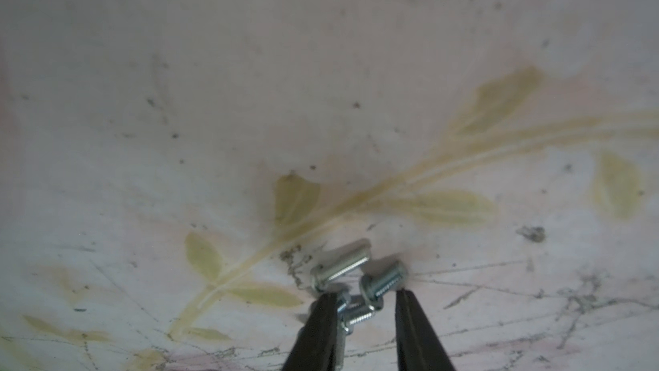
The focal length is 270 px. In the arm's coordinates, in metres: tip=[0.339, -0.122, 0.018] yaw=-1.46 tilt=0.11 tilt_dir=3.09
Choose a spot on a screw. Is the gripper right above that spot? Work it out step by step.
Screw: at (378, 285)
Where the gripper would land: (367, 303)
Offset right in the picture ≈ 0.004 m
Offset up in the picture ≈ 0.009 m
Picture right, in the arm's axes = (cos(yaw), sin(yaw)) = (cos(-1.46), sin(-1.46)) = (0.111, -0.994)
Picture up, in the arm's axes = (-sin(yaw), cos(yaw)) = (0.994, 0.111)
Move = offset right · picture right + offset up · picture up = 0.004 · (0.111, -0.994) + 0.009 · (0.994, 0.111) = (0.009, -0.003) m
New position = tip + move = (0.339, -0.122) + (0.009, -0.003) = (0.348, -0.125) m
Distance to move = √(0.009² + (-0.003)²) = 0.009 m
Lined up (within 0.02 m)? 0.009 < 0.02, so yes
